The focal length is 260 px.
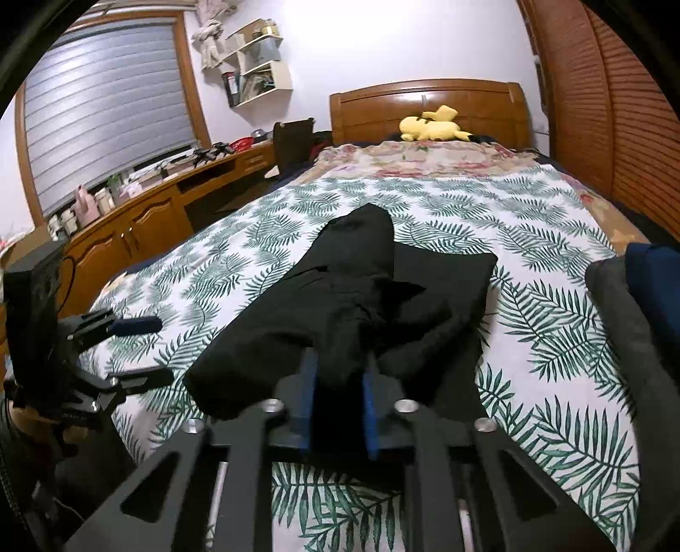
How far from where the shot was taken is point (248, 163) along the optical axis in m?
1.62

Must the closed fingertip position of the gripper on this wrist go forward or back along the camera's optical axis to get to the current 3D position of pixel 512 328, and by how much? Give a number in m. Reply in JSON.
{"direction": "forward", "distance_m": 0.108}

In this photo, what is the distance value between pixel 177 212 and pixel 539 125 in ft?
7.81

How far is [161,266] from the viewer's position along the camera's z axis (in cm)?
58.0

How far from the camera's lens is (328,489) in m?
0.14

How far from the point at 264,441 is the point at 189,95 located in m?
2.26

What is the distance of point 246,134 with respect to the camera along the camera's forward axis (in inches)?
77.92

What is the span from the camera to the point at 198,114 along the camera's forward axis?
146.7 centimetres

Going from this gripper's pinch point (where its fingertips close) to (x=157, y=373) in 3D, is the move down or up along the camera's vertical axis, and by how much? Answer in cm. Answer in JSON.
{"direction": "down", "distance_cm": 2.5}

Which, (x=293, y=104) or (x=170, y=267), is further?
(x=293, y=104)

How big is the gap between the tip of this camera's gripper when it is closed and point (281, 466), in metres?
0.11

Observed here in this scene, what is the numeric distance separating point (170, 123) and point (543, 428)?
2.26 m

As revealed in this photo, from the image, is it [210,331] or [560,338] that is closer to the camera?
[560,338]

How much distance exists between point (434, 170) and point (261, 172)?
4.408 feet

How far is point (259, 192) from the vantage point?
1507 mm

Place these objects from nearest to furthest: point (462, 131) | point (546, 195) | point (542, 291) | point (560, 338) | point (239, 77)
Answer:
point (560, 338)
point (542, 291)
point (546, 195)
point (462, 131)
point (239, 77)

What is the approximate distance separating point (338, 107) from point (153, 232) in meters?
1.55

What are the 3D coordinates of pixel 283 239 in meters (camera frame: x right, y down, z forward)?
(-0.130, -0.108, 0.560)

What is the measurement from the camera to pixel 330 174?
1.17 meters

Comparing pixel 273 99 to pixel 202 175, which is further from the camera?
pixel 273 99

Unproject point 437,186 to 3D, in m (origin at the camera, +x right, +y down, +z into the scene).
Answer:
(0.279, -0.302, 0.704)

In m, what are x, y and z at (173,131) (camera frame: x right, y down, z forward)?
(-1.234, -1.148, 1.370)

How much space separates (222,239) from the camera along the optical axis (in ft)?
2.15

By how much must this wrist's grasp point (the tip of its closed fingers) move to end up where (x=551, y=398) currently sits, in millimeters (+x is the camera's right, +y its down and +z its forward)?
(176, 56, 28)

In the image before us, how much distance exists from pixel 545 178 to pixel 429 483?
0.85 m

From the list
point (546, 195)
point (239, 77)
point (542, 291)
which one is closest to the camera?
point (542, 291)

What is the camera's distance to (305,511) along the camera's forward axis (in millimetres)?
131
